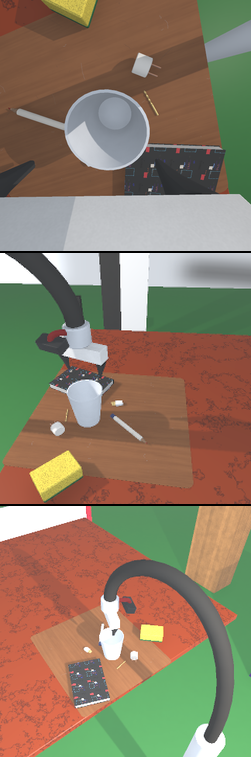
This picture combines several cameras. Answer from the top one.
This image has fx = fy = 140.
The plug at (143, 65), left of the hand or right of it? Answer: right
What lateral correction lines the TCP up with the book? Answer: right 121 millimetres
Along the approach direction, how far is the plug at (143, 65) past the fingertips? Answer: 125 millimetres
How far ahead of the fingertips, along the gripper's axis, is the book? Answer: 138 millimetres
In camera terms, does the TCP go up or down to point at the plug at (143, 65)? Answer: up
